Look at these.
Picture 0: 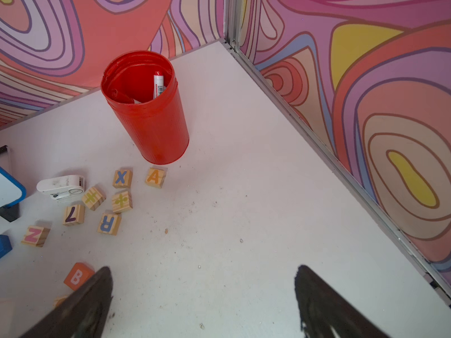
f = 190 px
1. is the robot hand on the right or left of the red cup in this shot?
right
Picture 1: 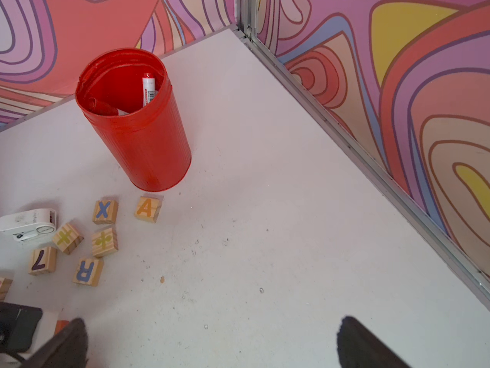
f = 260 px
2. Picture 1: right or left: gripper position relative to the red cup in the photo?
right
